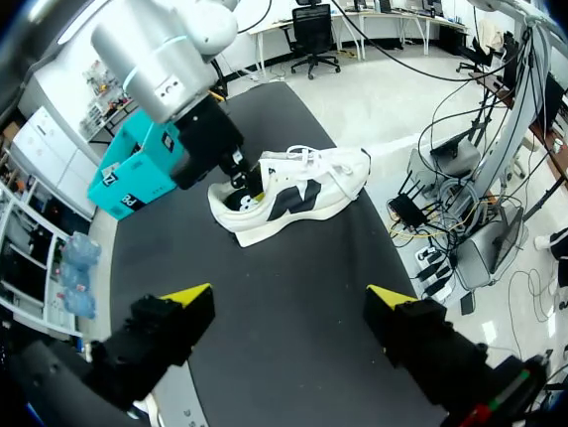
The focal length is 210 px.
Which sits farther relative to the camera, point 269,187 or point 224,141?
point 269,187

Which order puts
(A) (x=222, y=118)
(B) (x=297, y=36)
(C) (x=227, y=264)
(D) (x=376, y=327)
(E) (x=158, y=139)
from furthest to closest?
(B) (x=297, y=36) > (E) (x=158, y=139) > (C) (x=227, y=264) > (A) (x=222, y=118) > (D) (x=376, y=327)

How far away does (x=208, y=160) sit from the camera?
0.785ft

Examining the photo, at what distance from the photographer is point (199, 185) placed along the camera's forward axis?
19.56 inches

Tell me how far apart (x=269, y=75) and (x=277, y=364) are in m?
3.114

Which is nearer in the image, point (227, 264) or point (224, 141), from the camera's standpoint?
point (224, 141)

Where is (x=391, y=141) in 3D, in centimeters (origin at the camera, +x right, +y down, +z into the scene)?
(81.0, -54.8, 137.0)

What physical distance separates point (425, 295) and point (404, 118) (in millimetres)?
1463

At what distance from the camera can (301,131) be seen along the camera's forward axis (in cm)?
49.6

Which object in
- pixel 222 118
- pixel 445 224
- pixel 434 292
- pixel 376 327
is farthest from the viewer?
pixel 445 224

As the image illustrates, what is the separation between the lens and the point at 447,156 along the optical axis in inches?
31.09

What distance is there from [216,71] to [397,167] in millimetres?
2820

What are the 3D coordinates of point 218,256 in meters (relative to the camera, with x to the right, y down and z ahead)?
(-0.125, 0.082, 0.380)

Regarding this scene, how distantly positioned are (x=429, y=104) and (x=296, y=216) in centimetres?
210.5

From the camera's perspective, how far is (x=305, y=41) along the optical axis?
175.6 centimetres

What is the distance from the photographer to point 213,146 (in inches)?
9.13

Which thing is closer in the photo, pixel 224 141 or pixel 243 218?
pixel 224 141

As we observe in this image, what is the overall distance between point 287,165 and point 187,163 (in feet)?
0.492

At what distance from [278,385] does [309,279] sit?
185 mm

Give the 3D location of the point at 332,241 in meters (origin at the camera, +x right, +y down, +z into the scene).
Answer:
(0.081, 0.047, 0.339)

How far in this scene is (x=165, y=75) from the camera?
0.512 feet

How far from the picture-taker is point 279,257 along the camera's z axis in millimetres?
350

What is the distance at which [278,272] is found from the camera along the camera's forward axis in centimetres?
33.7
